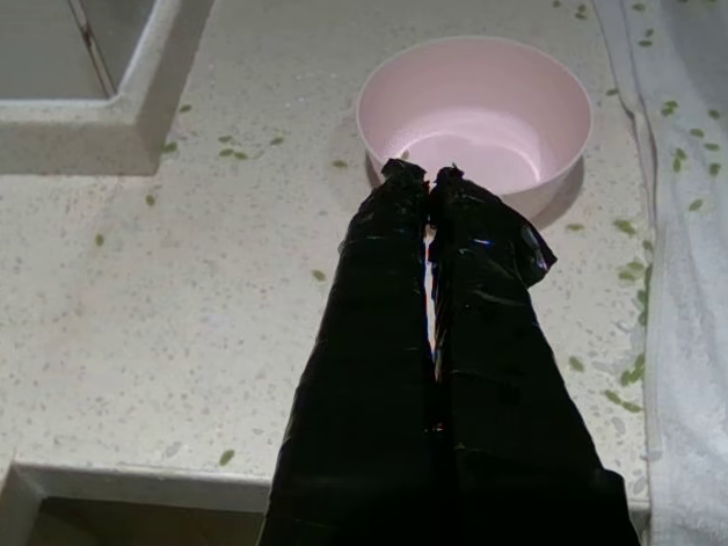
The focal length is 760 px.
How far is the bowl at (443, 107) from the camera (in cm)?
35.9
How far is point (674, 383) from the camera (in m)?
0.309
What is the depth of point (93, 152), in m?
0.356
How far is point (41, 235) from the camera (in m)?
0.363
